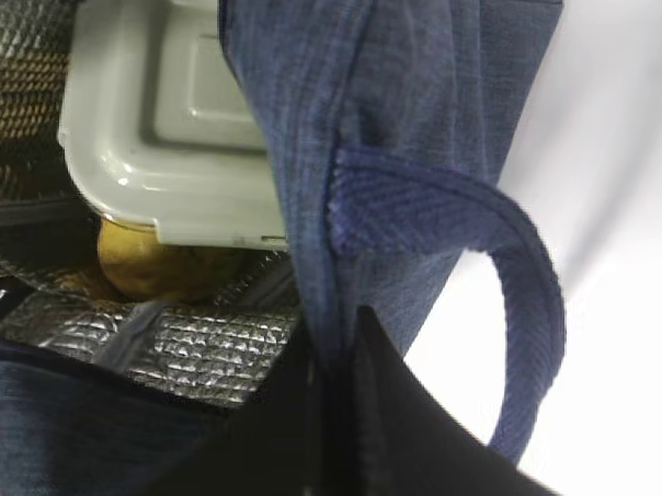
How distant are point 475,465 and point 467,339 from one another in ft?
0.638

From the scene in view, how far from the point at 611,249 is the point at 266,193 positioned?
152 millimetres

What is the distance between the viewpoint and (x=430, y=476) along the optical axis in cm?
6.2

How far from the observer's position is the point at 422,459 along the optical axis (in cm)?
6.6

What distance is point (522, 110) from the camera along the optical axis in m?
0.238

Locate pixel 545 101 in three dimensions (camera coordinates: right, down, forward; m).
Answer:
(0.095, -0.065, 0.236)

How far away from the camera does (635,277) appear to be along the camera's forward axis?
0.226m

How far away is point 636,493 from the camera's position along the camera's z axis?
0.229 meters

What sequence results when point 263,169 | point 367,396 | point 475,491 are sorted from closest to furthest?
point 475,491 < point 367,396 < point 263,169

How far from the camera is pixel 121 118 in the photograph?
6.75 inches

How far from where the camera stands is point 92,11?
173mm

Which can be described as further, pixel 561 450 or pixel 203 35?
pixel 561 450

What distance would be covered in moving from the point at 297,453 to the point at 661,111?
0.223 metres

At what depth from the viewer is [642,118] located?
0.729ft

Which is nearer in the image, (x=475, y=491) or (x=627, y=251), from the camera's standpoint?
(x=475, y=491)

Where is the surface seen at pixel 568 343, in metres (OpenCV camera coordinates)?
(0.104, 0.042, 0.237)

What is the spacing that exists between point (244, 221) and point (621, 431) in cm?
18.2

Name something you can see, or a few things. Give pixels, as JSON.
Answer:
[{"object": "yellow pear", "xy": [153, 263]}]
